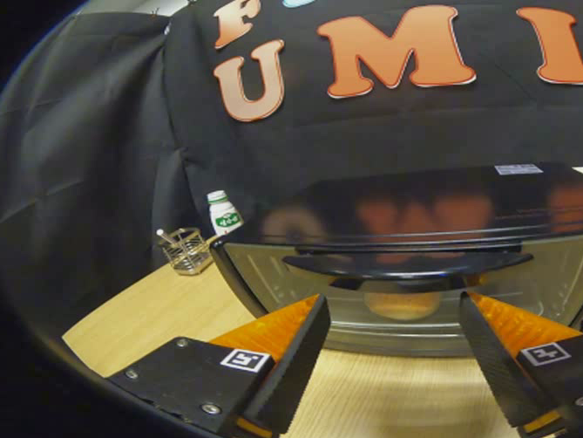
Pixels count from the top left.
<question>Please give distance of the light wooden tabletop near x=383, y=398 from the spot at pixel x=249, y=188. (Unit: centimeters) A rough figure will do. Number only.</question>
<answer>83</answer>
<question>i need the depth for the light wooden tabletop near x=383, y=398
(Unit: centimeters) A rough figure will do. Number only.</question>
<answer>22</answer>
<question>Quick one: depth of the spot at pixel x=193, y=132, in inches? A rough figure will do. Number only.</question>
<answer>38</answer>
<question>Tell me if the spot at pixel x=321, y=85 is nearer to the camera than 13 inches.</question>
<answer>No</answer>
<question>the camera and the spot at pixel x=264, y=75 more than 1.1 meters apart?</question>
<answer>No</answer>
